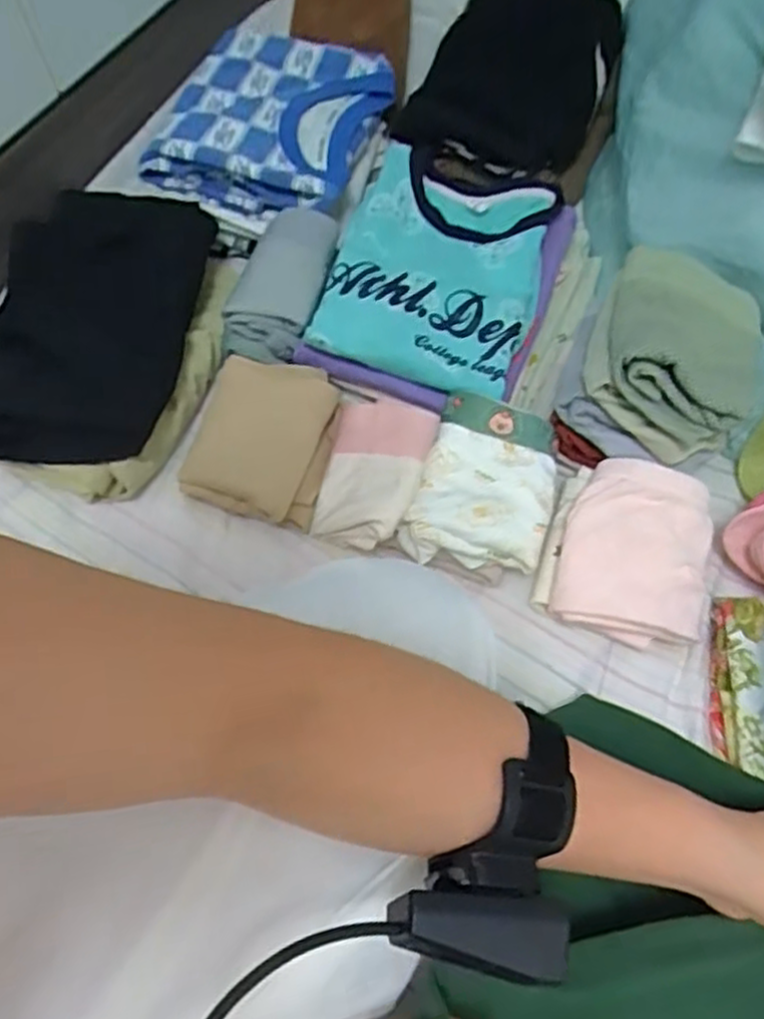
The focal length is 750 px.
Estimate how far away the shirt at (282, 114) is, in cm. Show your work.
Endpoints: (318, 43), (222, 212)
Physical size ≈ 16.1 cm
Apparent size = √((318 − 222)² + (212 − 43)²) = 194 px
Distance = focal length × physical size ÷ apparent size = 750 × 16.1 ÷ 194 = 62.2 cm
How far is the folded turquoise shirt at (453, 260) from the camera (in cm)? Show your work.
Endpoints: (514, 180), (426, 408)
Physical size ≈ 18.3 cm
Apparent size = √((514 − 426)² + (408 − 180)²) = 244 px
Distance = focal length × physical size ÷ apparent size = 750 × 18.3 ÷ 244 = 56.2 cm
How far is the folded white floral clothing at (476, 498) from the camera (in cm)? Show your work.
Endpoints: (469, 429), (425, 564)
Physical size ≈ 9.3 cm
Apparent size = √((469 − 425)² + (564 − 429)²) = 142 px
Distance = focal length × physical size ÷ apparent size = 750 × 9.3 ÷ 142 = 49.1 cm
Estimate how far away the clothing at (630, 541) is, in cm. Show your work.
Endpoints: (634, 459), (636, 647)
Physical size ≈ 11.7 cm
Apparent size = √((636 − 634)² + (647 − 459)²) = 188 px
Distance = focal length × physical size ÷ apparent size = 750 × 11.7 ÷ 188 = 46.7 cm
